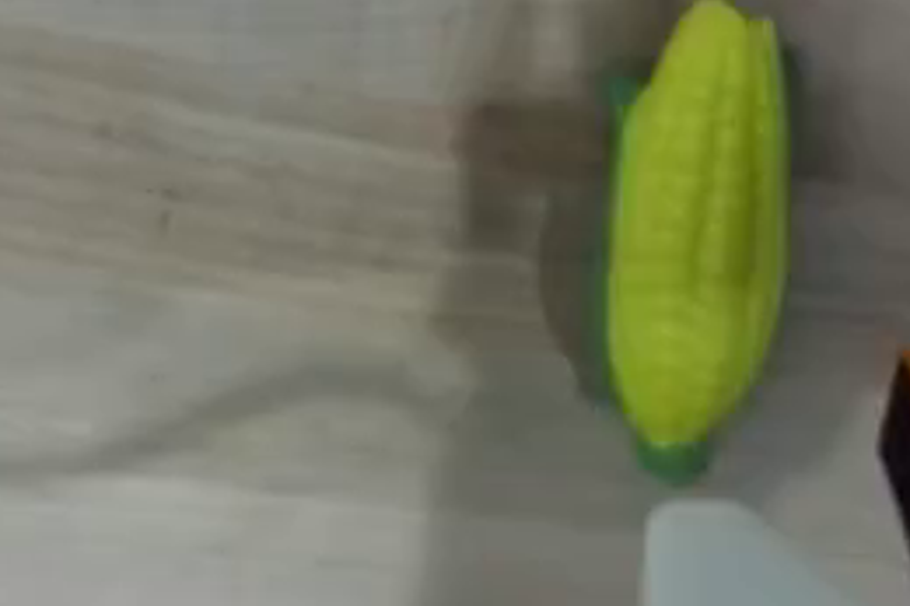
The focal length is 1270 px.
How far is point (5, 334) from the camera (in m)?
0.244
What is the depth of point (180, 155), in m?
0.235
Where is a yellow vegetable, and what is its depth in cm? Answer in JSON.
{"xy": [698, 218], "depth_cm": 22.5}
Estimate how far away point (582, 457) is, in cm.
27.1
